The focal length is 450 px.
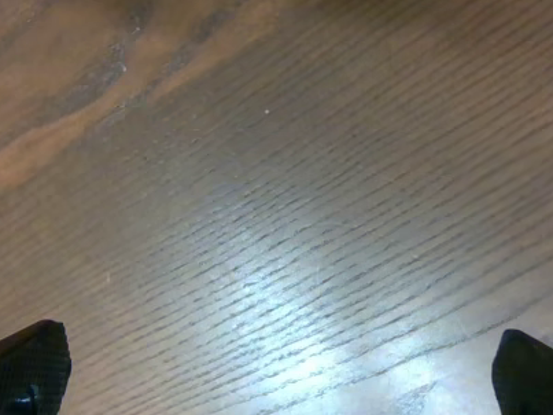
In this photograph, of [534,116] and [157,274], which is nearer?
[534,116]

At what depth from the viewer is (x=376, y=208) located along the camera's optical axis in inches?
7.57

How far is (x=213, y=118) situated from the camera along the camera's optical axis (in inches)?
7.28

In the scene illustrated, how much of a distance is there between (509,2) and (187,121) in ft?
0.437

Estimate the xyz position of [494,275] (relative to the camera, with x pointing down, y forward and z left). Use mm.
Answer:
(30, 198, -97)

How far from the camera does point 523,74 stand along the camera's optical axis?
0.172 meters

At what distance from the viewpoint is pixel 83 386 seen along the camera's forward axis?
23.2 centimetres

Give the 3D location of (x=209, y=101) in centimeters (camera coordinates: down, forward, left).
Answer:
(-4.4, 18.3, 2.8)

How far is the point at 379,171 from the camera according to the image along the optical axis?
0.187 m

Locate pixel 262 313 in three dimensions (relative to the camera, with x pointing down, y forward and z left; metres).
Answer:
(0.050, 0.212, 0.006)

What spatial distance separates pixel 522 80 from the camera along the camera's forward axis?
0.173 m

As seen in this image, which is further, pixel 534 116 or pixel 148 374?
pixel 148 374

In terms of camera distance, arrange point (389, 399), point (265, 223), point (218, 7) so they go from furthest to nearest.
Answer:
point (389, 399), point (265, 223), point (218, 7)

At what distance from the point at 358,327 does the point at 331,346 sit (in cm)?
1.7

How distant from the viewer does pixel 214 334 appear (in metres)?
0.217

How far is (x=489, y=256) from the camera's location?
0.643 feet

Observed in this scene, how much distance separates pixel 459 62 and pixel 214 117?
0.100 metres

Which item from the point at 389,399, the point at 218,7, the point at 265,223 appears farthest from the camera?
the point at 389,399

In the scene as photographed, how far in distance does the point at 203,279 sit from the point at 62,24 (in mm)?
124

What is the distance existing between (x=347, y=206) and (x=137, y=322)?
0.380ft

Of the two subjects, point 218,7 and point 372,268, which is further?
point 372,268

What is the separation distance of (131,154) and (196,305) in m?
0.077

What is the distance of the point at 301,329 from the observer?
213 mm
